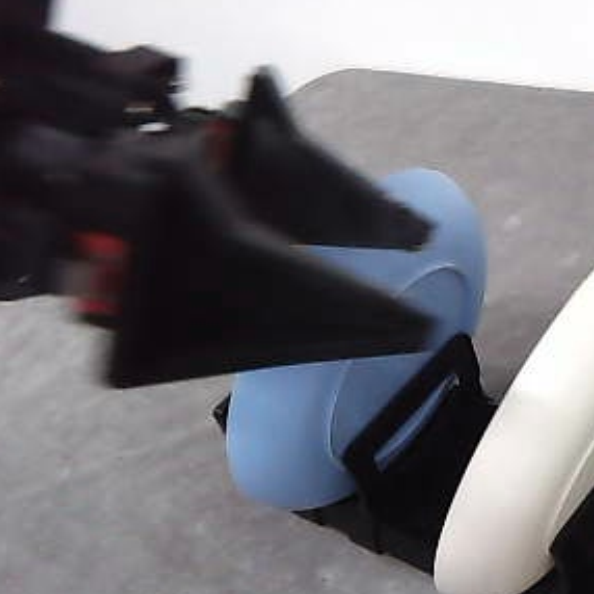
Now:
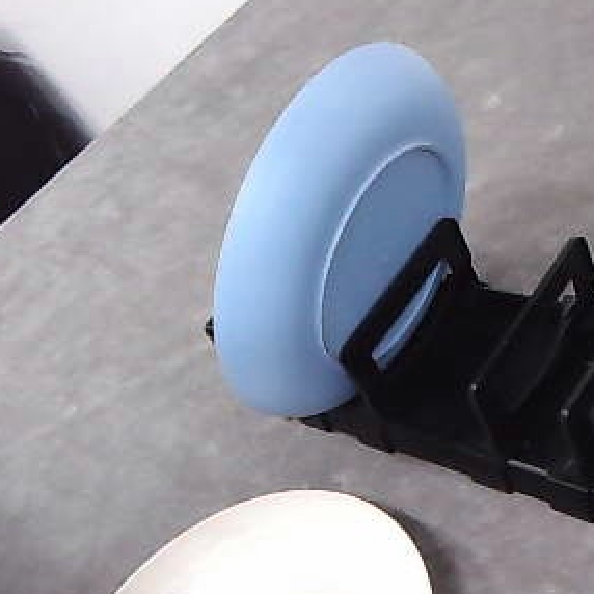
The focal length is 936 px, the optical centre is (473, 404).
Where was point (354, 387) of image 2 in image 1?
[352, 486]
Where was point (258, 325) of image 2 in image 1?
[270, 420]
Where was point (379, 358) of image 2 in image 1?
[379, 460]
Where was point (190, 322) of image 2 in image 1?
[196, 400]
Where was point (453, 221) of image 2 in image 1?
[467, 337]
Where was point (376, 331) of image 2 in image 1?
[382, 434]
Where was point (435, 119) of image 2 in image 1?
[462, 245]
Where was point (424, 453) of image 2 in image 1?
[413, 559]
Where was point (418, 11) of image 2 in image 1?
[450, 128]
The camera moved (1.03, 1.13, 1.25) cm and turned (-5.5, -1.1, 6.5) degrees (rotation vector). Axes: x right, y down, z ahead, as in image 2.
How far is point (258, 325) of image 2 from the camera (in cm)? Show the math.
Match in image 1: (270, 420)
Lens distortion: small
Corrected for the turn = (270, 420) rotated by (5.5, 1.1, -6.5) degrees = (286, 352)
Shift in x = 286 − 258 = 28 px
Pixels from centre = 286 − 473 = -187 px
Depth = (focal length × move right − pixels from centre × move ahead) / shift = (936 × 1.03 − (-187) × 1.25) / 28 = (964.08 − (-233.75)) / 28 = 1197.83 / 28 = 42.8 cm
